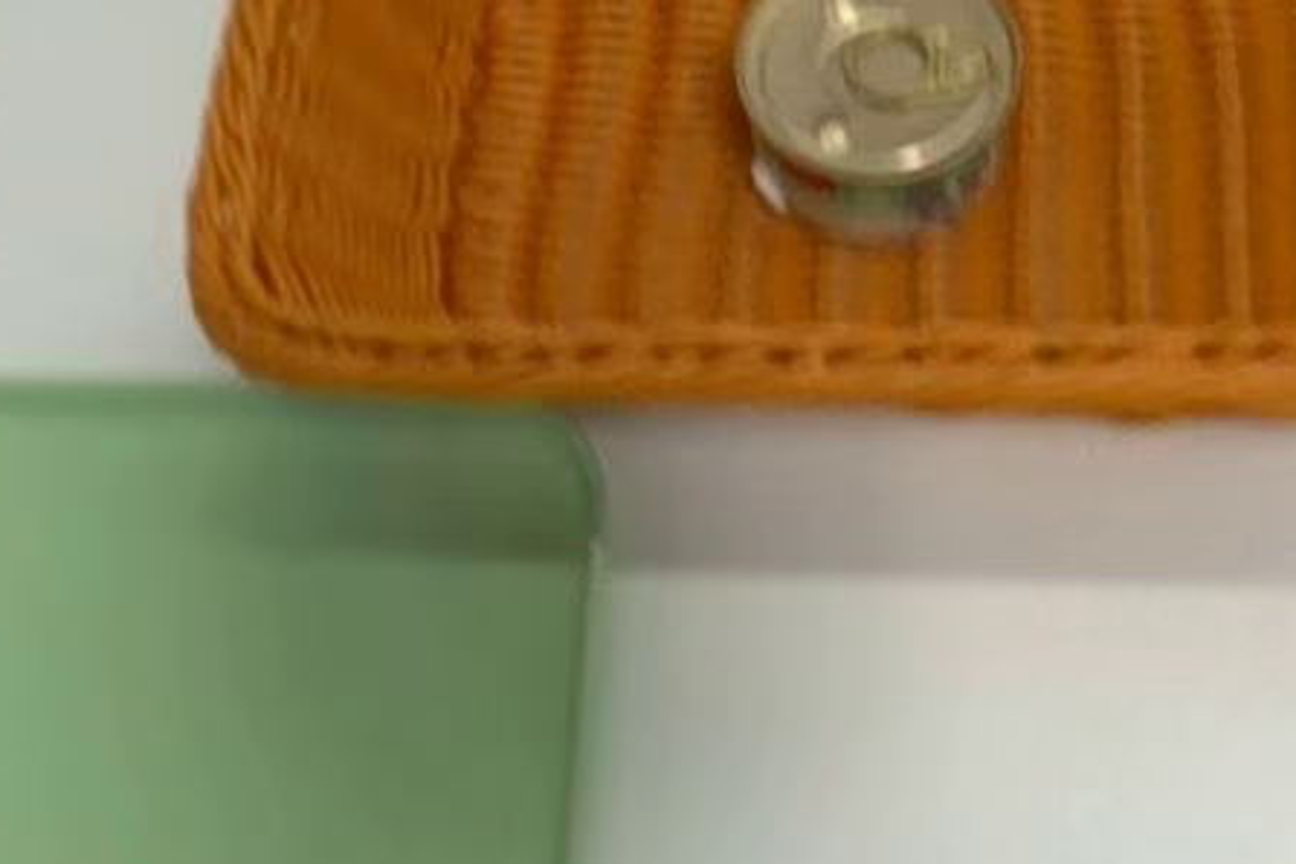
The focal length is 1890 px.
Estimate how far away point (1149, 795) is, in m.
0.40
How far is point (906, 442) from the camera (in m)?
0.45
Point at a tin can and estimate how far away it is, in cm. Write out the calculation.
Location: (879, 27)
Endpoints: (740, 89), (1016, 89)
Apparent span = 1016 - 740 = 276 px
True span ≈ 6.4 cm
Distance from the camera = focal length * true span / apparent span = 1890 * 6.4 / 276 = 43.8 cm
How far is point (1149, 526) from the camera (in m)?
0.43
